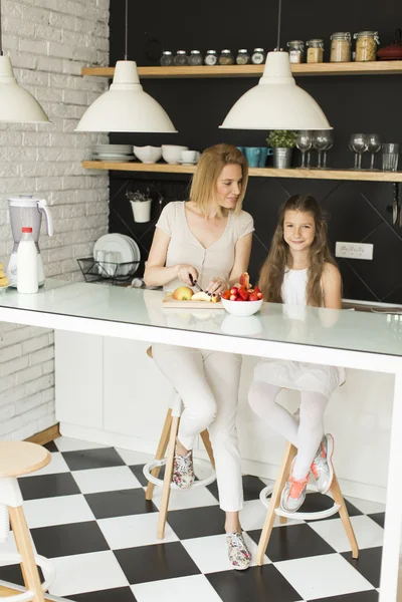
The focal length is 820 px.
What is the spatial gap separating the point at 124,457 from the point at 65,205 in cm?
134

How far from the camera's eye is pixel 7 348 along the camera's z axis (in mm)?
3912

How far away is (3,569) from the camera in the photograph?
2881 millimetres

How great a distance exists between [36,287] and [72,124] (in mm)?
1599

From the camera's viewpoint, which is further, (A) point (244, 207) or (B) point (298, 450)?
(A) point (244, 207)

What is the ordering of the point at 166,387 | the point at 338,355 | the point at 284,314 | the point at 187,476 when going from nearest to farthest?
1. the point at 338,355
2. the point at 284,314
3. the point at 187,476
4. the point at 166,387

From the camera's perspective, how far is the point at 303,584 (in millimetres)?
2848

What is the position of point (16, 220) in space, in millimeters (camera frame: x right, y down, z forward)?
(-693, -304, 3066)

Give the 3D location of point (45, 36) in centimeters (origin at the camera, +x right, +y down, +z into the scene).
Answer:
(-76, -129, 398)

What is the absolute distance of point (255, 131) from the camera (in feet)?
14.1

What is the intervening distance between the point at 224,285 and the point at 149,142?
71.2 inches

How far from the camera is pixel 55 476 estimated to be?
12.2 feet

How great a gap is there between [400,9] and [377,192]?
34.1 inches

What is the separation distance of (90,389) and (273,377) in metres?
1.36

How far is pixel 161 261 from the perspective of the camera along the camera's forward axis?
3.39m

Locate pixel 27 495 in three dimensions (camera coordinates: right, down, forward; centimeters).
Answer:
(-75, 84, 352)

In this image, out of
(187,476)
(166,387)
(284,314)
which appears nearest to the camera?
(284,314)

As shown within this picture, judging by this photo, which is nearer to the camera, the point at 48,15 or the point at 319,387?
the point at 319,387

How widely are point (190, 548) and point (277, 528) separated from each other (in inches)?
15.8

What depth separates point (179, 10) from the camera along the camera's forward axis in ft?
14.2

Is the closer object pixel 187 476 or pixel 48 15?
pixel 187 476

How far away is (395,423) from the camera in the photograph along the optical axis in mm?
2297

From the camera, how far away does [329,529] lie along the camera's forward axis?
10.7ft
